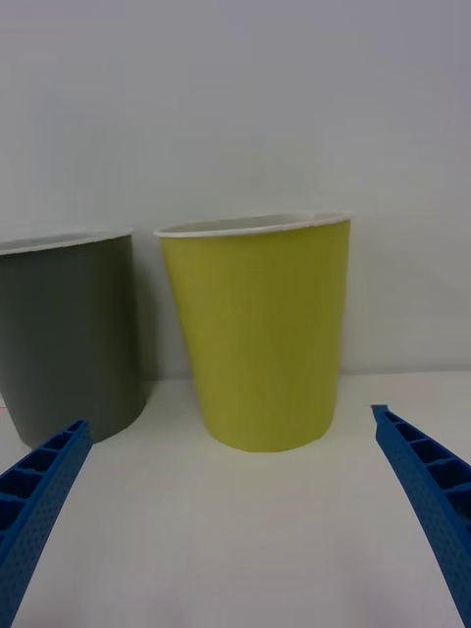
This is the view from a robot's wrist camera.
| gray bin visible | true |
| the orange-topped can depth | can't see any orange-topped can |
| 3D dist pixel (38, 435) to pixel (312, 102) | 49.1 centimeters |
| depth at pixel (253, 560) | 28.1 centimeters |
| the light green bin at (256, 335) z-depth | 35.0 centimeters |
